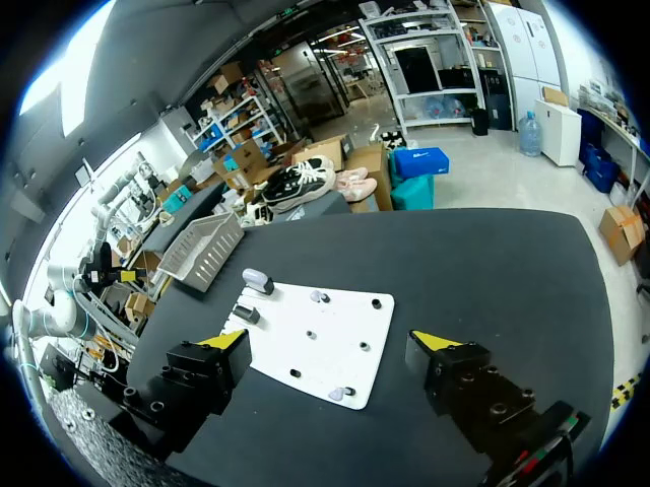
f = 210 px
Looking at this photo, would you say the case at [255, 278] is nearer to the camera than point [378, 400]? no
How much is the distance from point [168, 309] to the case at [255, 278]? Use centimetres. approximately 44.8 cm
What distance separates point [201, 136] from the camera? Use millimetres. approximately 3754 mm
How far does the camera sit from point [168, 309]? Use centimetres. approximately 53.1 cm
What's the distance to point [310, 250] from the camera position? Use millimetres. approximately 430 mm
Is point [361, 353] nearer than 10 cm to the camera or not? no
